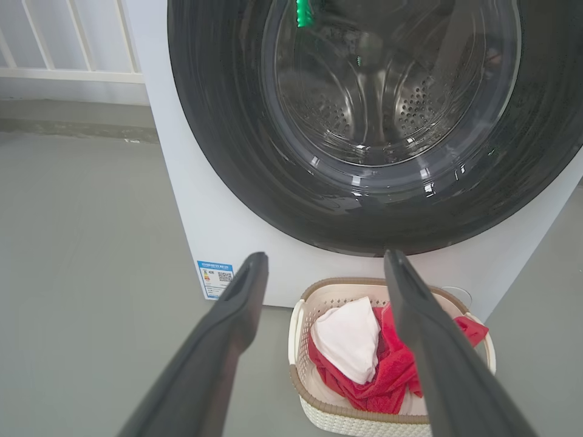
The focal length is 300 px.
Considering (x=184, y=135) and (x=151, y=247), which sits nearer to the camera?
(x=184, y=135)

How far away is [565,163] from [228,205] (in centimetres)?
46.2

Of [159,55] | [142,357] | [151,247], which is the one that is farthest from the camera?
[151,247]

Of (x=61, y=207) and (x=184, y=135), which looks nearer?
(x=184, y=135)

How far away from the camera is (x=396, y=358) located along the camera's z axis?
40.8cm

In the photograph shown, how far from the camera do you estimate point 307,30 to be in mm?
351

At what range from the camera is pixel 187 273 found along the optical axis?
653 mm

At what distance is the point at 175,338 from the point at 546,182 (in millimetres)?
625

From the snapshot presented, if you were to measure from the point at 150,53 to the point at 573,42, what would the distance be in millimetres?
468

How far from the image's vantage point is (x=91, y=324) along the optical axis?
552 mm

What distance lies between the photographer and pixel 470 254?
446 mm

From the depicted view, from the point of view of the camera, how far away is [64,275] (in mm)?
634

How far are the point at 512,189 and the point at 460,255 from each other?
0.139 meters

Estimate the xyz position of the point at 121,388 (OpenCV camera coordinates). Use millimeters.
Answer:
(-267, 268, 471)

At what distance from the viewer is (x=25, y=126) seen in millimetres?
1083

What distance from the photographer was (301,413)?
1.485 feet

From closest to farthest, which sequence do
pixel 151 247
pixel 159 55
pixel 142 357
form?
pixel 159 55
pixel 142 357
pixel 151 247

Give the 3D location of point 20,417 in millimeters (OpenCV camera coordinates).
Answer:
(-392, 286, 429)

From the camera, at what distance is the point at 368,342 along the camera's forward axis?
44.5 cm

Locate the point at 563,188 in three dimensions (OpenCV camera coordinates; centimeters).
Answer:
(36.7, -4.2, 35.3)

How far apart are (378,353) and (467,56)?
0.444 meters

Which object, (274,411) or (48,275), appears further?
(48,275)

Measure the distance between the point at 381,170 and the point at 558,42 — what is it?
23.8cm
